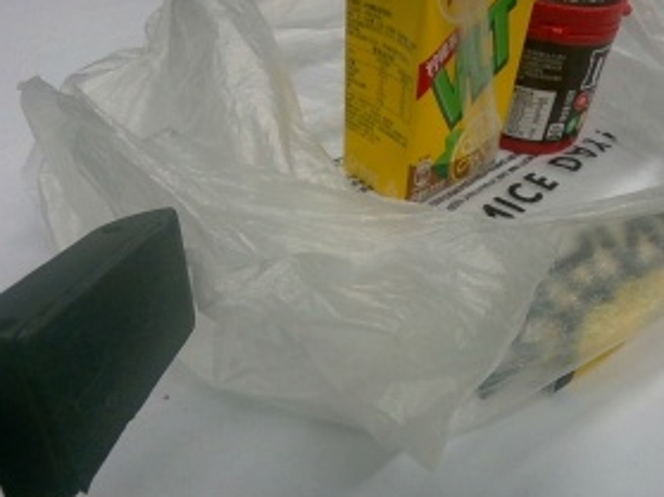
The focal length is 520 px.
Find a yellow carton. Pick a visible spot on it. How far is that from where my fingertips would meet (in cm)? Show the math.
Where the fingertips would meet: at (453, 252), depth ≈ 11.2 cm
Yellow carton: at (439, 10), depth ≈ 17.0 cm
Forward = object depth − fingertip depth = 17.0 − 11.2 = 5.8 cm
Right of the fingertips ≈ 0.1 cm
Down from the fingertips ≈ -7.9 cm
Distance = √(forward² + right² + down²) = √(5.8² + 0.1² + (-7.9)²) = 9.8 cm
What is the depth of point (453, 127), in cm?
21.1
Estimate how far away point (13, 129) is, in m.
0.243
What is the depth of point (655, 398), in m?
0.169
